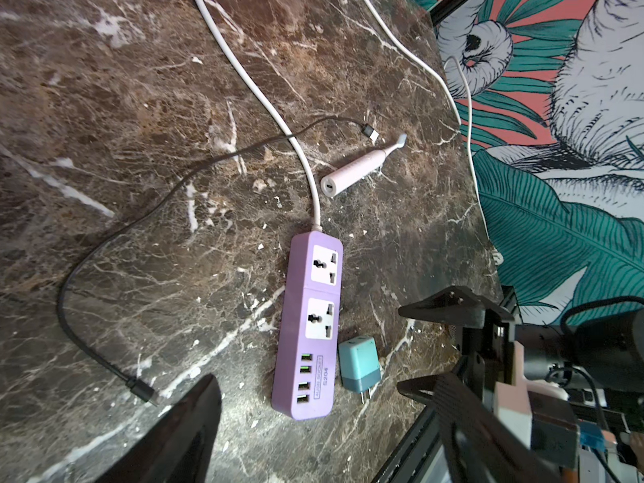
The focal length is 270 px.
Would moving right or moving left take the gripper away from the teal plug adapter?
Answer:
left
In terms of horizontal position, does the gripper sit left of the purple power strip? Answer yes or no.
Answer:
no
